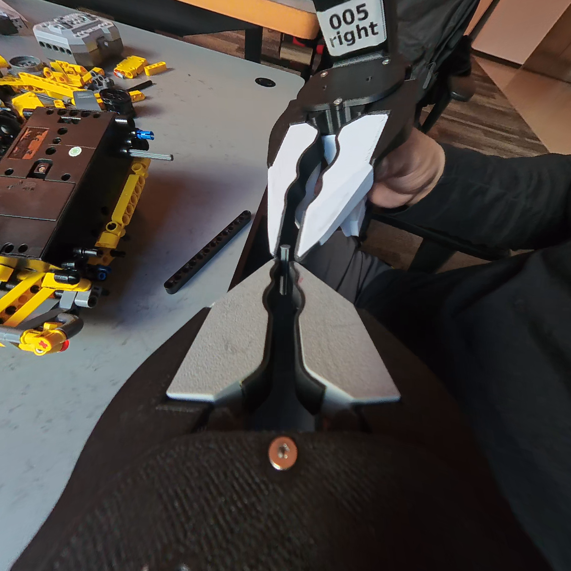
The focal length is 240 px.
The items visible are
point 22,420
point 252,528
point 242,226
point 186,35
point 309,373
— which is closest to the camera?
point 252,528

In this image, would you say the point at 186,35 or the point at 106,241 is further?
the point at 186,35

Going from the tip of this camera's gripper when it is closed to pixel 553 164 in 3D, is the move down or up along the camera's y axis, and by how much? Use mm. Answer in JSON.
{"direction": "up", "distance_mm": 112}

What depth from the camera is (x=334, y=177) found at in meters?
0.134

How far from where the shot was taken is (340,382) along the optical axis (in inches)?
2.67

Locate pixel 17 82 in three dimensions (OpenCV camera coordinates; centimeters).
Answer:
(-29.9, -22.6, 26.8)

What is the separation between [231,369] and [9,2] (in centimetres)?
73.6

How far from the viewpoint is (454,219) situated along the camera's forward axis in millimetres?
285

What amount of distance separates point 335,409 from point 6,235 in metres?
0.179

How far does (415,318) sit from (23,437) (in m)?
0.271

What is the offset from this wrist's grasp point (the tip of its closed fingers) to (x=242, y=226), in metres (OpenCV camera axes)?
(-0.039, -0.040, 0.068)

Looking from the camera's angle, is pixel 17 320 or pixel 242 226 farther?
pixel 242 226

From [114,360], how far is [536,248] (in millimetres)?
439

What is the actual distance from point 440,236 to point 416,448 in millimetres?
361

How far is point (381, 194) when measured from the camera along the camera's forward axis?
0.740 feet

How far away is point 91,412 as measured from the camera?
0.430 ft

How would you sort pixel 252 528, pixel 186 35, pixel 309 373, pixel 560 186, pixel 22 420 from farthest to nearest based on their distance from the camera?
1. pixel 186 35
2. pixel 560 186
3. pixel 22 420
4. pixel 309 373
5. pixel 252 528

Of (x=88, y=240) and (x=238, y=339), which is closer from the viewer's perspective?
(x=238, y=339)

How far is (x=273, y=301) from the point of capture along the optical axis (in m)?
0.111

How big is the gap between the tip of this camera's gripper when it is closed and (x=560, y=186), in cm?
31.3

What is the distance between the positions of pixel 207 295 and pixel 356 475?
0.509 feet

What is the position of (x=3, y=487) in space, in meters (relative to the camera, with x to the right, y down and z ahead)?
(-0.130, 0.093, 0.111)

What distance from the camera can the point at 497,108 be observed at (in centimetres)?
285.6

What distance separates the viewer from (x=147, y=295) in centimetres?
17.2

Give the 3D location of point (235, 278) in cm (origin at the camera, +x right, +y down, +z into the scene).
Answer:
(-4.1, -0.5, 19.6)

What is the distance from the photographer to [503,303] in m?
0.172

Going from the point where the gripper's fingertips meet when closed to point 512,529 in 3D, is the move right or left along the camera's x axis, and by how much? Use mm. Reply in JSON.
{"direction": "right", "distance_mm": 41}
